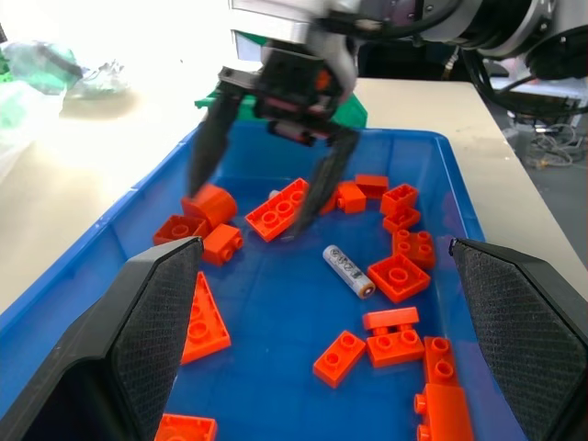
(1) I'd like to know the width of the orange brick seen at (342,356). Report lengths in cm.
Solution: 1.6 cm.
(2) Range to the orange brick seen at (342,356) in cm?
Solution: 20.4 cm.
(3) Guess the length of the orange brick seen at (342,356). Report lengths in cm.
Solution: 3.1 cm.
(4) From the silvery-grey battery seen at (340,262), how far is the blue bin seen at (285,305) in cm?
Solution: 4.9 cm.
